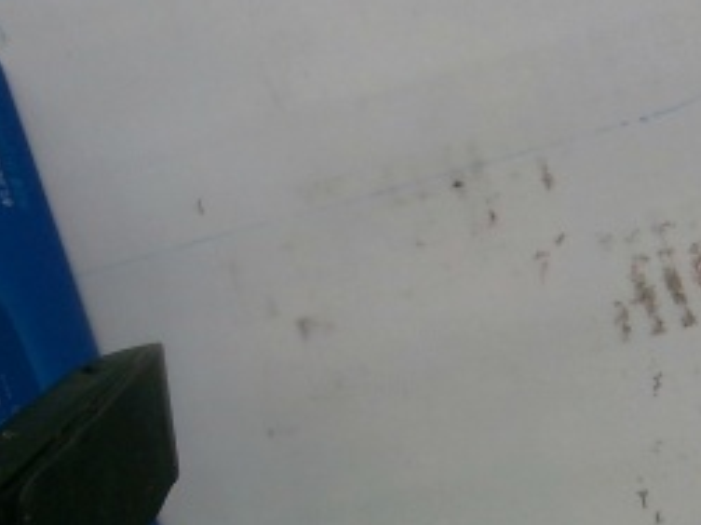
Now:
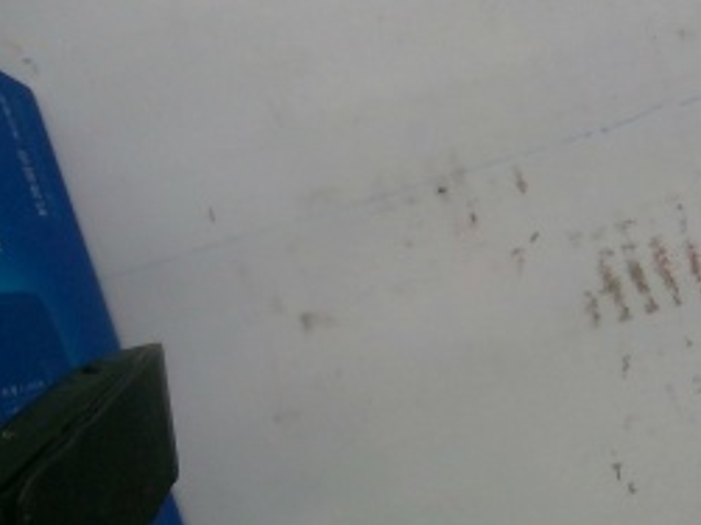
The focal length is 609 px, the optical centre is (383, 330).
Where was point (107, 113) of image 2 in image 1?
[84, 89]
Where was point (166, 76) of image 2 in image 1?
[150, 49]
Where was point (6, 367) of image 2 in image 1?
out of view
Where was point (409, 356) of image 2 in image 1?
[417, 368]
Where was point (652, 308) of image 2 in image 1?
[689, 321]
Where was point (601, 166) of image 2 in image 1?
[638, 160]
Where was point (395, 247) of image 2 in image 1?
[404, 246]
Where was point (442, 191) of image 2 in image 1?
[458, 185]
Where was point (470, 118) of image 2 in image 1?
[492, 103]
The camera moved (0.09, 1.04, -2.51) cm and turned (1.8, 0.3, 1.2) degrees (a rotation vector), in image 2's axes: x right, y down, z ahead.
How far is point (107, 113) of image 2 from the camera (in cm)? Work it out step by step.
Same point in image 1: (84, 89)
Lens distortion: small
Without the rotation = (84, 89) rotated by (-1.8, -0.3, -1.2) degrees = (79, 117)
Parallax in x = 79 − 107 = -28 px
Pixels from centre = 79 − 383 = -304 px
Depth = (focal length × move right − pixels from centre × move ahead) / parallax = (609 × 0.09 − (-304) × (-2.51)) / (-28) = (54.81 − 763.04) / (-28) = -708.23 / (-28) = 25.3 cm
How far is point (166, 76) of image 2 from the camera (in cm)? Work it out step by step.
Same point in image 1: (150, 49)
Lens distortion: small
Without the rotation = (150, 49) rotated by (-1.8, -0.3, -1.2) degrees = (144, 76)
Parallax in x = 144 − 166 = -22 px
Pixels from centre = 144 − 383 = -239 px
Depth = (focal length × move right − pixels from centre × move ahead) / parallax = (609 × 0.09 − (-239) × (-2.51)) / (-22) = (54.81 − 599.89) / (-22) = -545.08 / (-22) = 24.8 cm
